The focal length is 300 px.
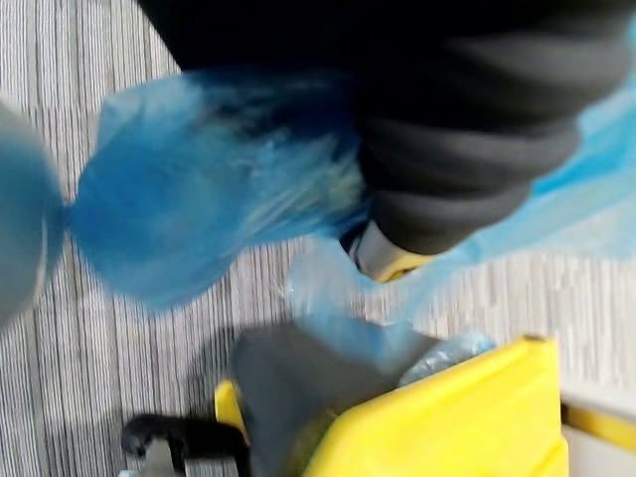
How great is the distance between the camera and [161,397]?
1.625 feet

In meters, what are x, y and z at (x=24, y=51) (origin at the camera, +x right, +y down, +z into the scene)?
(-0.433, -0.280, 0.420)

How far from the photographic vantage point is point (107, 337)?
1.529 feet

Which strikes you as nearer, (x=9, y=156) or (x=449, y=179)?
(x=449, y=179)

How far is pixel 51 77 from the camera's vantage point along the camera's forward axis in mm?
435

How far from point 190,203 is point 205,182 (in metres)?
0.01

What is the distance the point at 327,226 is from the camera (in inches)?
4.57

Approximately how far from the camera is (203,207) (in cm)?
10.2

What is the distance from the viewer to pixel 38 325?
16.94 inches

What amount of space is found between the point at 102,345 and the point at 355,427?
46.4 cm

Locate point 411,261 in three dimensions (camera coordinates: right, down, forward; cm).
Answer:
(2.3, 0.4, 8.4)

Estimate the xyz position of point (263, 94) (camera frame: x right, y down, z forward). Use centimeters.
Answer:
(-1.6, -3.9, 7.8)

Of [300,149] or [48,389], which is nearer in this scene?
[300,149]

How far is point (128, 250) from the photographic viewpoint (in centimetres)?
11.5

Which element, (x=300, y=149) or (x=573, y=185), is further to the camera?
(x=573, y=185)

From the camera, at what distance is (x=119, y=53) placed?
0.47m

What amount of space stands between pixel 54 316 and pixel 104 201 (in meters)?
0.48

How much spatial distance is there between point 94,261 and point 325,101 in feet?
0.35

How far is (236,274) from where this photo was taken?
21.61 inches

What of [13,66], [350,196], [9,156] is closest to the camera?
[350,196]

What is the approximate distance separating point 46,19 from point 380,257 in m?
0.64

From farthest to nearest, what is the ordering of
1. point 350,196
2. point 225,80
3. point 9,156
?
point 9,156, point 350,196, point 225,80

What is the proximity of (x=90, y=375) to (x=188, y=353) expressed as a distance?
5.32 inches
